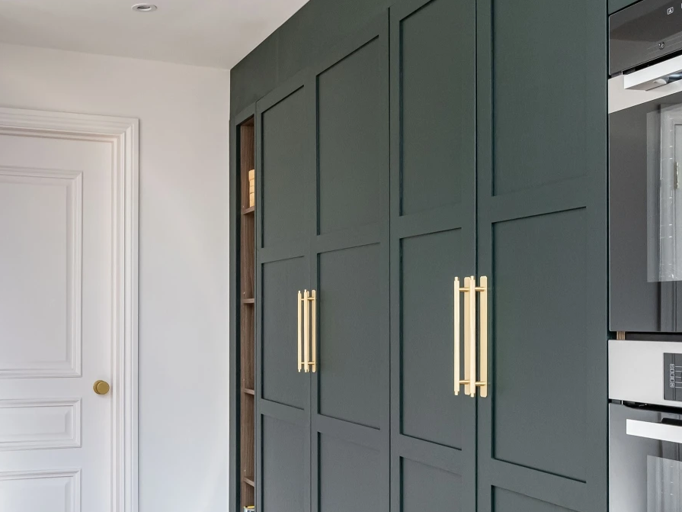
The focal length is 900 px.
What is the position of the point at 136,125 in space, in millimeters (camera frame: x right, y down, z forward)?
(-884, -560, 3823)

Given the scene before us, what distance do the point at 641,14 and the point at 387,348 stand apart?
118 cm

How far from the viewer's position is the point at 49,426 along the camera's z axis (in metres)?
3.64

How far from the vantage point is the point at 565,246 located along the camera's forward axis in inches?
77.2

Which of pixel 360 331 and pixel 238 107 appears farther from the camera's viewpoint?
pixel 238 107

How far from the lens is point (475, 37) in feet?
7.48

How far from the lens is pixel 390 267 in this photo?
2630 millimetres

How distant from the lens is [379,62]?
2.73 meters

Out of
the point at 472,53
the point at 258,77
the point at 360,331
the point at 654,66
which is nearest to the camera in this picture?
the point at 654,66

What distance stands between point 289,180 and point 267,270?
15.5 inches

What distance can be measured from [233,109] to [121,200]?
25.1 inches

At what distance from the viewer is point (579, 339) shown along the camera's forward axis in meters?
1.90

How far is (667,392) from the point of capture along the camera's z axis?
1.69 m

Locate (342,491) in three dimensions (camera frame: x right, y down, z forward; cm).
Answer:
(0, 76, 288)

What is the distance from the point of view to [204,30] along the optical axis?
354 cm

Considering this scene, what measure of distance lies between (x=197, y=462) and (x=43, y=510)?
694mm

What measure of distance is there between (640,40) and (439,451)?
1.10 meters

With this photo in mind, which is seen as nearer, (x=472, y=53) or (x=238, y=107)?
(x=472, y=53)

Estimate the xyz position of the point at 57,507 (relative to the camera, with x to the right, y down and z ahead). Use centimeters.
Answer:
(-120, 107, 363)

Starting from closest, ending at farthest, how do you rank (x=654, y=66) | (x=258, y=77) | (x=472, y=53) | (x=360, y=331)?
1. (x=654, y=66)
2. (x=472, y=53)
3. (x=360, y=331)
4. (x=258, y=77)

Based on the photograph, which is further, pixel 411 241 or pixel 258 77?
pixel 258 77

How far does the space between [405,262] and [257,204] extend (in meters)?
1.18

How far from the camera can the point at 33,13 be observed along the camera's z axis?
3263mm
